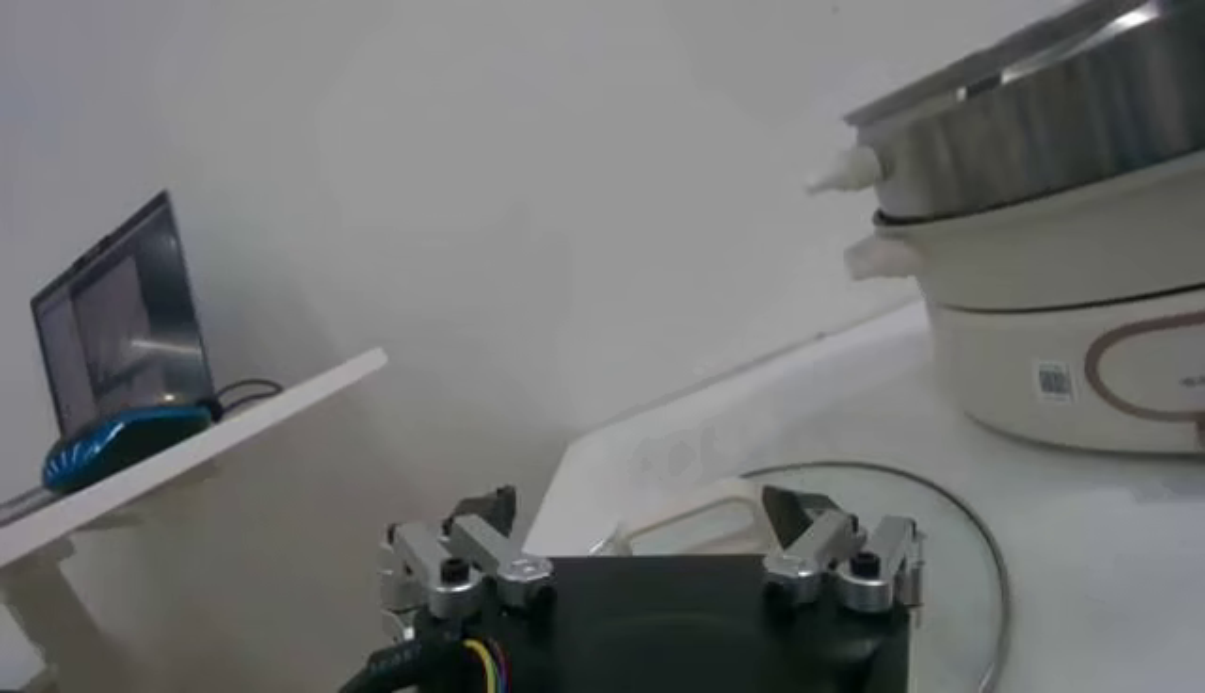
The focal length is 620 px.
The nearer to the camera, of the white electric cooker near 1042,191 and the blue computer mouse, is the white electric cooker.
